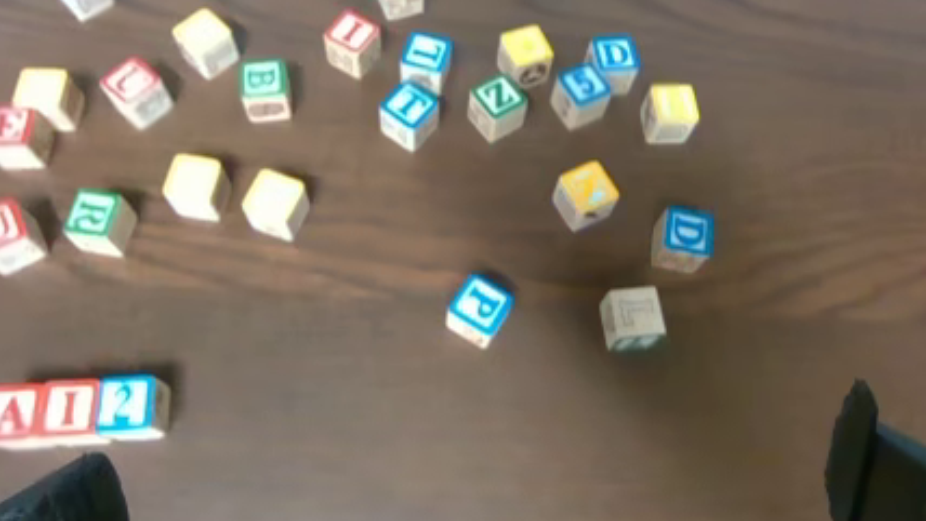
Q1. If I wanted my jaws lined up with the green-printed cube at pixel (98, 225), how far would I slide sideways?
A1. left 0.226m

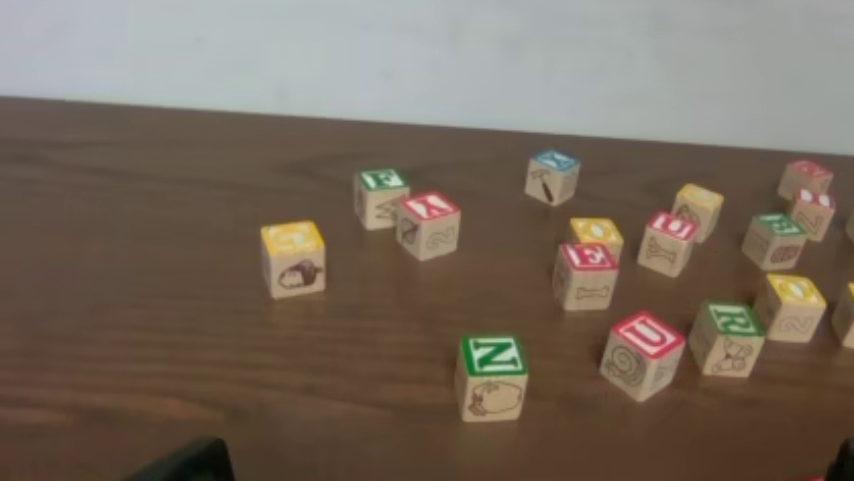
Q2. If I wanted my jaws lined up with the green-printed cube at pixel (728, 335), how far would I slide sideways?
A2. right 0.109m

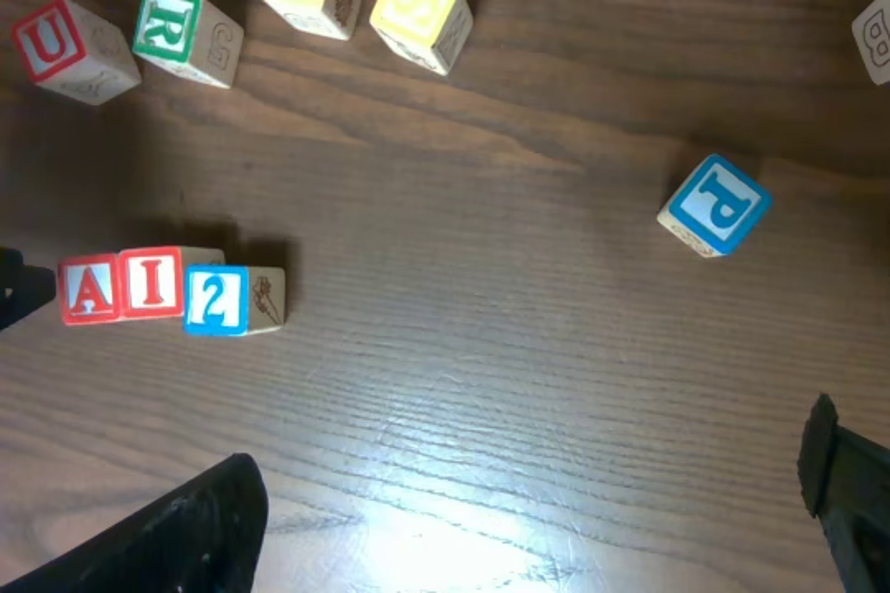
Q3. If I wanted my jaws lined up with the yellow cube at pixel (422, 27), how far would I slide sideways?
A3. left 0.042m

